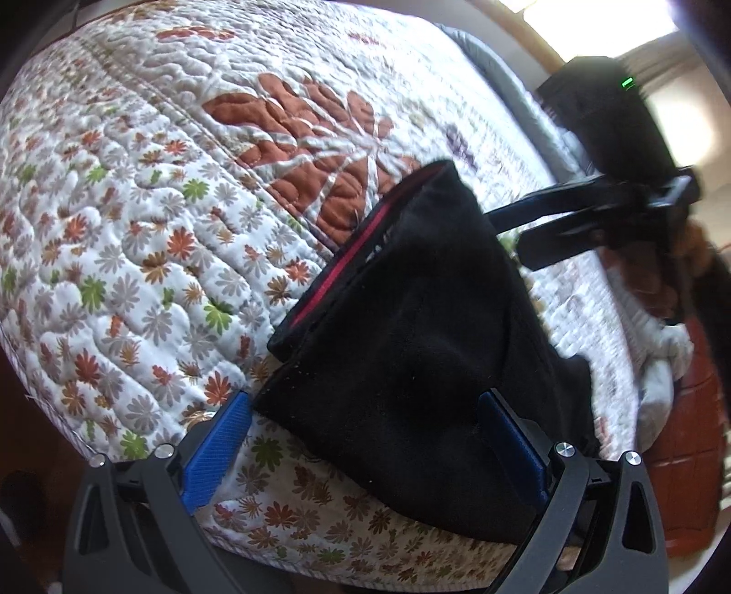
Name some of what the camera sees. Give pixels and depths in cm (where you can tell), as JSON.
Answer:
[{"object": "black pants", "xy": [411, 329], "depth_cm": 11.2}, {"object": "red band", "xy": [351, 252]}]

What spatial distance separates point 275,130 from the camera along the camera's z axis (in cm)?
14.4

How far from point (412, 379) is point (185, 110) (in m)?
0.197

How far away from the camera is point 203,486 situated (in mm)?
60

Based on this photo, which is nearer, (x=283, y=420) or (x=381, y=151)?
(x=283, y=420)

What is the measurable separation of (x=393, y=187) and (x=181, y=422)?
6.89 inches

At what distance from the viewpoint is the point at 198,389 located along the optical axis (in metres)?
0.092

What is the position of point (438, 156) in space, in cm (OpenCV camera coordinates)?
(7.5, -15.4, 24.4)

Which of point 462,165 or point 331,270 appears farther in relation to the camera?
point 462,165

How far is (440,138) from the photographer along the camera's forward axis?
0.266m

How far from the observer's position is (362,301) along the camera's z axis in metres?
0.102

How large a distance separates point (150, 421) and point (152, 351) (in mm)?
27

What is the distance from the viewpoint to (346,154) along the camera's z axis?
169 mm

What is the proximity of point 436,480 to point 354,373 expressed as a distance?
6.3cm

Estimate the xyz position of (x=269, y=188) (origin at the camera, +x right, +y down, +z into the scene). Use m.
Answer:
(-0.052, -0.067, 0.137)

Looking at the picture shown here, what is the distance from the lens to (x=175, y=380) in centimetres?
8.7

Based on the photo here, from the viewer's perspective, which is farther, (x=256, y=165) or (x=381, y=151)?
(x=381, y=151)

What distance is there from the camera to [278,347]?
10.8 centimetres
